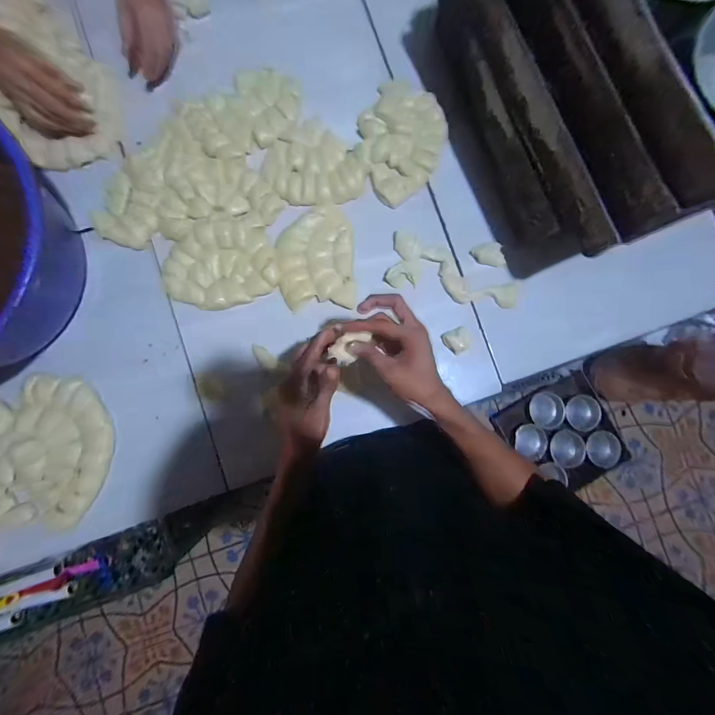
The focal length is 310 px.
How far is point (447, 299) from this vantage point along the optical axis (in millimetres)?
555

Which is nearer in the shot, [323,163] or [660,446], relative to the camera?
[323,163]

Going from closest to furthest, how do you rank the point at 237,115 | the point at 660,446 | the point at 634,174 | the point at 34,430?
the point at 634,174 → the point at 34,430 → the point at 237,115 → the point at 660,446

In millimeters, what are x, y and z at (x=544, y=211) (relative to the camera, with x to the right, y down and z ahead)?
(281, -219, 467)

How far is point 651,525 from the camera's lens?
1.464 m

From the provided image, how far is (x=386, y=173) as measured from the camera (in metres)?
0.563

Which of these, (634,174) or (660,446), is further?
(660,446)

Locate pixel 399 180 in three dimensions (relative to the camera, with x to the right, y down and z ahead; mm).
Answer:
(74, -315, 554)

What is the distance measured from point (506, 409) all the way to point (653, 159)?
1255 millimetres

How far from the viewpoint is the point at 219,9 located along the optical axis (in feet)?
1.859

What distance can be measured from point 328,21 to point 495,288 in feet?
1.975

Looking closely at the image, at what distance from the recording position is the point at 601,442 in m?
1.442

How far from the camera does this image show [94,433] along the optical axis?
501 millimetres

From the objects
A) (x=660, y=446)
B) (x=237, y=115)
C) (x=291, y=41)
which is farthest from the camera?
(x=660, y=446)

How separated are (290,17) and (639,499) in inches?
83.60

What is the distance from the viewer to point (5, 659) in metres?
1.256

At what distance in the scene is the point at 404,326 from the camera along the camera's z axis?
0.337 m

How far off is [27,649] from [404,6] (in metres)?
2.444

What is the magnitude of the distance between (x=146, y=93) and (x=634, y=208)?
0.780 meters

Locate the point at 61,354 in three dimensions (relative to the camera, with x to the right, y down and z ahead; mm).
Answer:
(-478, -4, 502)

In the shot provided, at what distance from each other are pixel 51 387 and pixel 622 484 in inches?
79.64

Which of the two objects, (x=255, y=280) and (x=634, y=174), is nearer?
(x=634, y=174)

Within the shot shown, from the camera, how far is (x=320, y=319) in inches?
21.32
